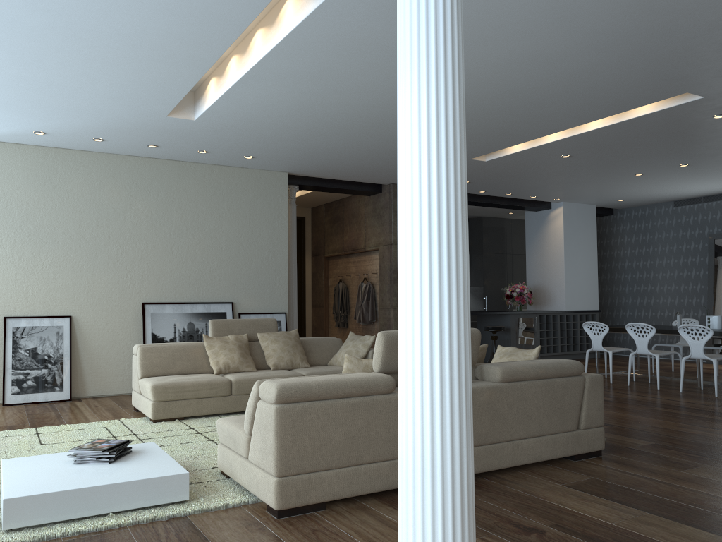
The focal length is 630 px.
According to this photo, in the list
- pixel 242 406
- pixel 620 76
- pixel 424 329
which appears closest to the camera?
pixel 424 329

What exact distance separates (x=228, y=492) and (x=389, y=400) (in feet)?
3.58

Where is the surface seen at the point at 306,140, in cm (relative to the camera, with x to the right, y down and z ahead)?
(-63, -151, 722)

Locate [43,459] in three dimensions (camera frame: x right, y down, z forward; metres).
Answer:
(-1.93, 1.14, 3.80)

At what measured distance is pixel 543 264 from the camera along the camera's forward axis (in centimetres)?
1223

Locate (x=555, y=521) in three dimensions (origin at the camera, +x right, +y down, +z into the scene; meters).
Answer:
(0.99, 1.27, 3.19)

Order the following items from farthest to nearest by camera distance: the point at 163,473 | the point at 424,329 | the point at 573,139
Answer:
1. the point at 573,139
2. the point at 163,473
3. the point at 424,329

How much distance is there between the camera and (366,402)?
3.53 m

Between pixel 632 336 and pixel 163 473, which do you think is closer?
pixel 163 473

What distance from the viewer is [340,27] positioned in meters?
4.27

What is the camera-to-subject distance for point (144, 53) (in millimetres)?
4690

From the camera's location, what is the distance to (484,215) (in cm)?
1369

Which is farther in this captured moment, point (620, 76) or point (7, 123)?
point (7, 123)

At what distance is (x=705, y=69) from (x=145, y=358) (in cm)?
573

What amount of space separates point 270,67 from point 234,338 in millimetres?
3038

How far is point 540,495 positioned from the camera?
361 cm

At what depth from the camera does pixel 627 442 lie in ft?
16.3

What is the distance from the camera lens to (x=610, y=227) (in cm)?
1307

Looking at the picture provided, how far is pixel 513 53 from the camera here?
15.5 ft

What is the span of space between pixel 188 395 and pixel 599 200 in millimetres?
8825

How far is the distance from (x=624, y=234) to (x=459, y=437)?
1252 centimetres

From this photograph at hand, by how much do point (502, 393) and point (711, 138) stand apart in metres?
5.11

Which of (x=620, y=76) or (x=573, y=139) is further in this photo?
(x=573, y=139)
